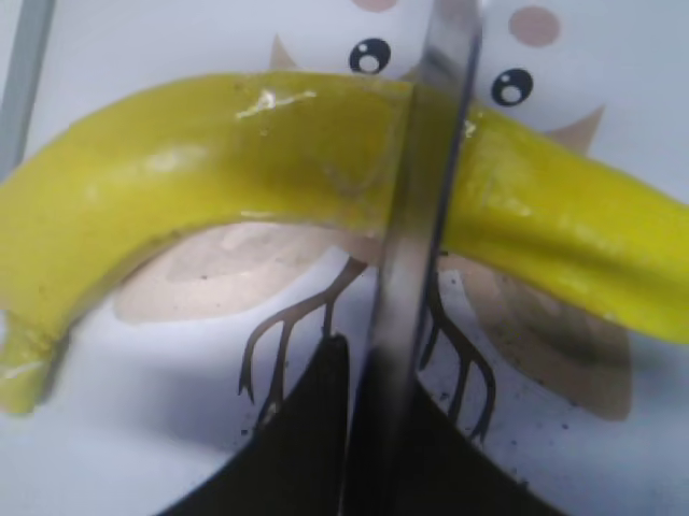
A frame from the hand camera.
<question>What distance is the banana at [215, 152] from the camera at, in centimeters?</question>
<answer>Approximately 11 centimeters</answer>
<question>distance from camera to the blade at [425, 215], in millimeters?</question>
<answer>Approximately 114 millimeters</answer>
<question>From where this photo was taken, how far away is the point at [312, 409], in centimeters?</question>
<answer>Approximately 9 centimeters</answer>
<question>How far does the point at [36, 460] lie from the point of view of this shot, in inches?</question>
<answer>Approximately 6 inches</answer>
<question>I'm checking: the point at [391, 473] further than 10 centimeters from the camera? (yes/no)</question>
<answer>No</answer>
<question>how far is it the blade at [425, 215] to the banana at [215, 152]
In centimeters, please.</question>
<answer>Approximately 5 centimeters</answer>
